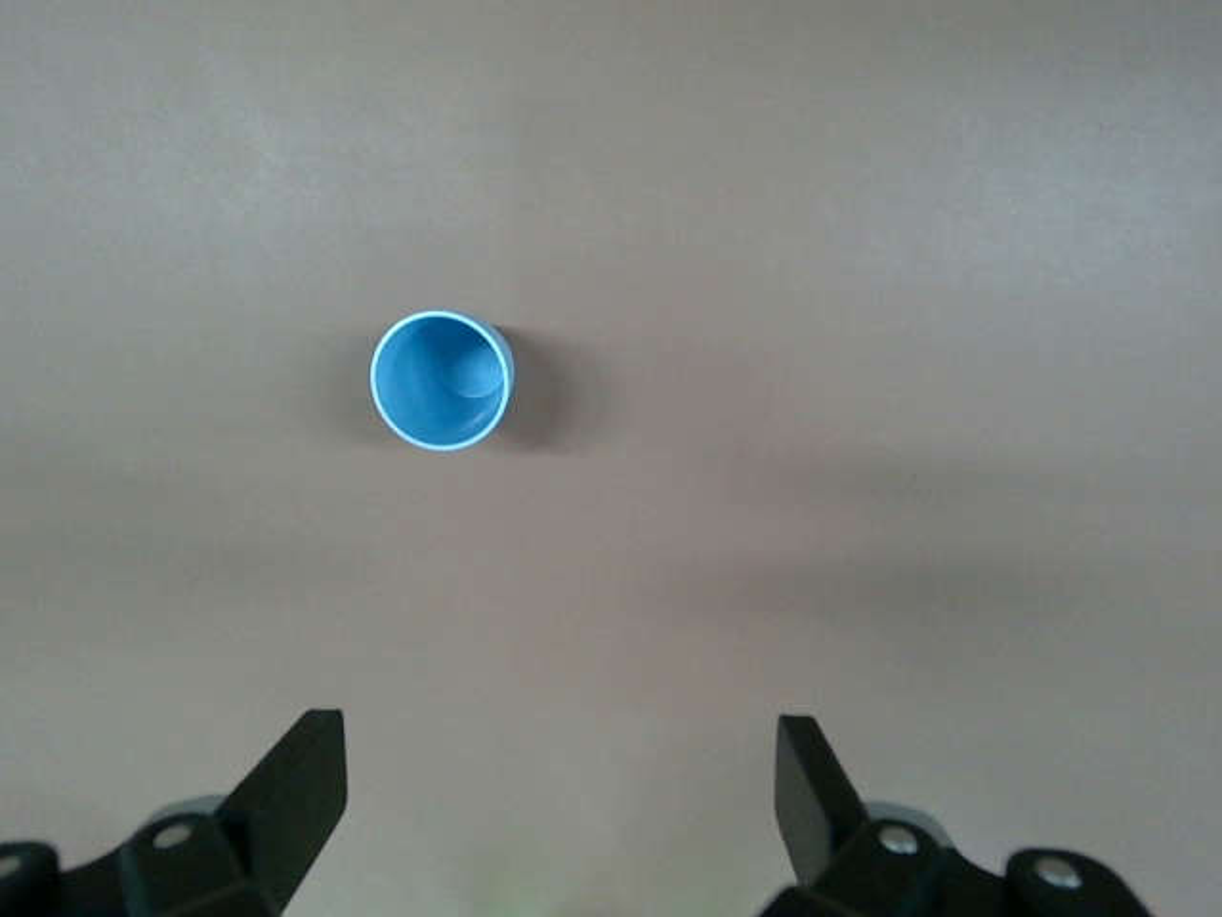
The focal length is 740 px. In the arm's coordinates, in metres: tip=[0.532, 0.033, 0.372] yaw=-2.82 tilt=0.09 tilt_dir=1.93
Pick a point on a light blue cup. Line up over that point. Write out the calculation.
Light blue cup: at (443, 363)
Going straight down, the gripper lands at: (593, 437)
Offset right in the image ≈ -0.102 m
Offset up in the image ≈ 0.054 m
Image right, in the arm's axes = (cos(yaw), sin(yaw)) = (cos(-2.82), sin(-2.82)) = (-0.949, -0.316)
Image up, in the arm's axes = (-sin(yaw), cos(yaw)) = (0.316, -0.949)
Move = offset right * image right + offset up * image up = -0.102 * (-0.949, -0.316) + 0.054 * (0.316, -0.949) = (0.114, -0.019) m
Target = tip + move = (0.532, 0.033) + (0.114, -0.019) = (0.646, 0.014) m
Length of the move = sqrt(0.114^2 + (-0.019)^2) = 0.116 m
Already lined up (within 0.02 m)? 0.116 >= 0.02, so no
